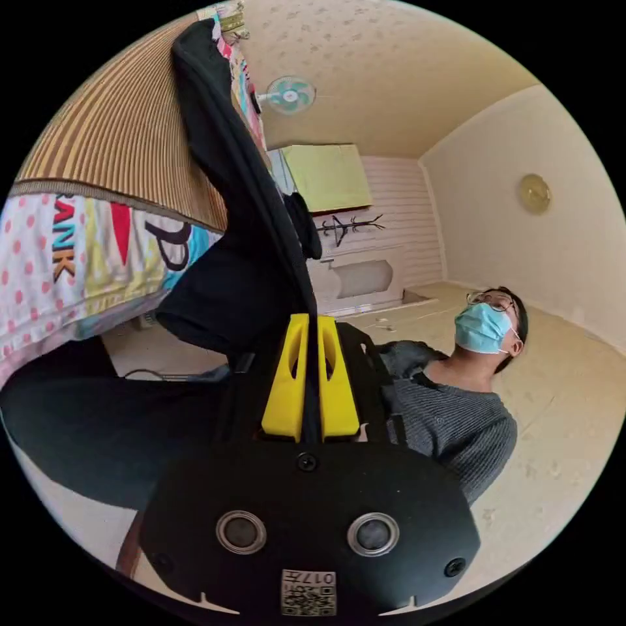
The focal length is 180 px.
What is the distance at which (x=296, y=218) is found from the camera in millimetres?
759

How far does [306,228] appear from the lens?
0.759 meters
